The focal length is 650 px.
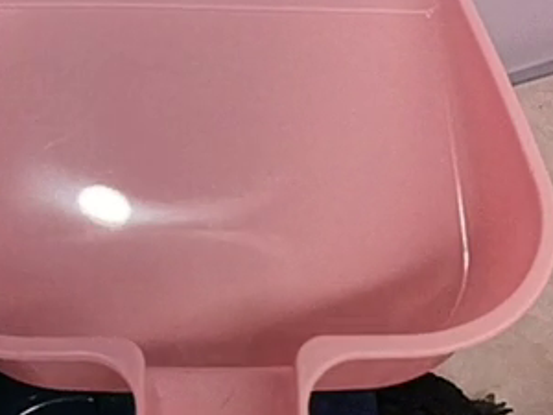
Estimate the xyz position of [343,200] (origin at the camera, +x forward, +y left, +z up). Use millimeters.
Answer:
(154, -16, 2)

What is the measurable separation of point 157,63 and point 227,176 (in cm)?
3.8

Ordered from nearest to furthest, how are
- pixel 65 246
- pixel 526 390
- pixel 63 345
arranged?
pixel 63 345
pixel 65 246
pixel 526 390

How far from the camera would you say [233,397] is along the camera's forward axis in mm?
94

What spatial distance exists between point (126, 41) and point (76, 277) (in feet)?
0.220

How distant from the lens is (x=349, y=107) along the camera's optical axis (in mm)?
164

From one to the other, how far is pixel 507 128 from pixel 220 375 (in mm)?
87

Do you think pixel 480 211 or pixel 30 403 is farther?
pixel 30 403

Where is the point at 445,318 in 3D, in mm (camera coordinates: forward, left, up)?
(141, -38, -25)

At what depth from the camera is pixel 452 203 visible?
0.155m

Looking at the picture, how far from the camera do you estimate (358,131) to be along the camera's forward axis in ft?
0.530

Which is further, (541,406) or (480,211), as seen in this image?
(541,406)

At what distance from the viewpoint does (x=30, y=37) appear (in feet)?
0.548

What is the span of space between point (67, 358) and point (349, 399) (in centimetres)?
41.3

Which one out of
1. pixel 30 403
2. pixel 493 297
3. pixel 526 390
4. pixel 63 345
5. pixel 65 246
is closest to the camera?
pixel 63 345

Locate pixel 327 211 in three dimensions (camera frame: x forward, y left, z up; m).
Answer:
(0.152, -0.012, -0.001)

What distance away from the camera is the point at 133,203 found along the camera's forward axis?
150mm

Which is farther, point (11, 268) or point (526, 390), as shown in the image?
point (526, 390)

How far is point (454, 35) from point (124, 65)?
90mm

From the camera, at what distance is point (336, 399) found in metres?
0.483

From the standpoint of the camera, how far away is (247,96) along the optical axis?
0.164 m

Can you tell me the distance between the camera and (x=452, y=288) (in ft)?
0.478

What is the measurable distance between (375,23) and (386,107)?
29mm
